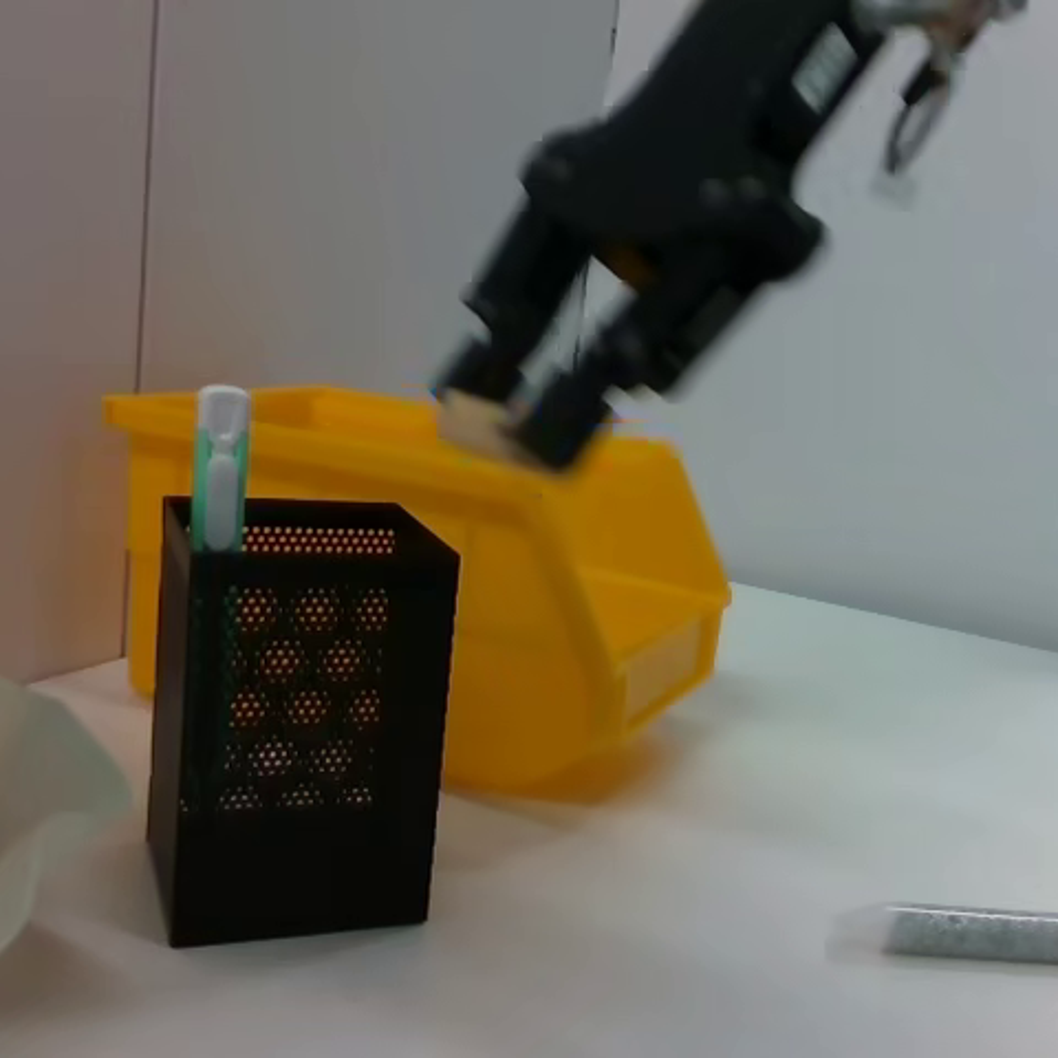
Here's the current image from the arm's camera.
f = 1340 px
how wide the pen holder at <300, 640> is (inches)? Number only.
3.2

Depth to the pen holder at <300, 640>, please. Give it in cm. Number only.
35.5

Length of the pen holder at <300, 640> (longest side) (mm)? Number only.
129

